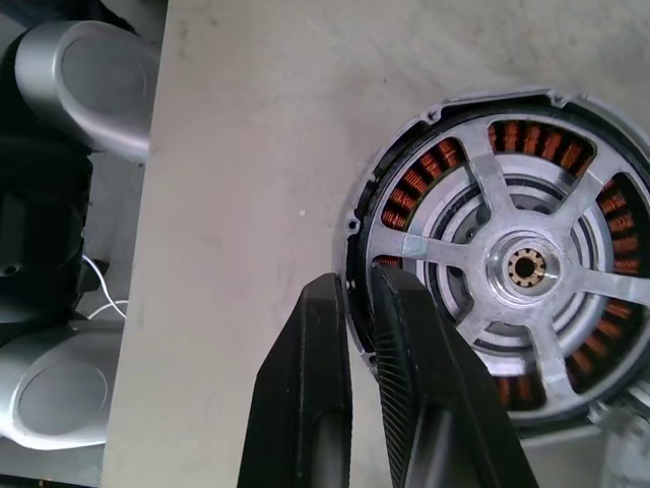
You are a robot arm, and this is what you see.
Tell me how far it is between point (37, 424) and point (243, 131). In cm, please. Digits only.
25.3
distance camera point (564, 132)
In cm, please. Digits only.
10.1
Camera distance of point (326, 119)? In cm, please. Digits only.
15.6
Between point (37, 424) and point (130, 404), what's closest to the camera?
point (130, 404)
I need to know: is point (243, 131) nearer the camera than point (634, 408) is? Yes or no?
no
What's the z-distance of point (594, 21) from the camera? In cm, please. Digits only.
14.3
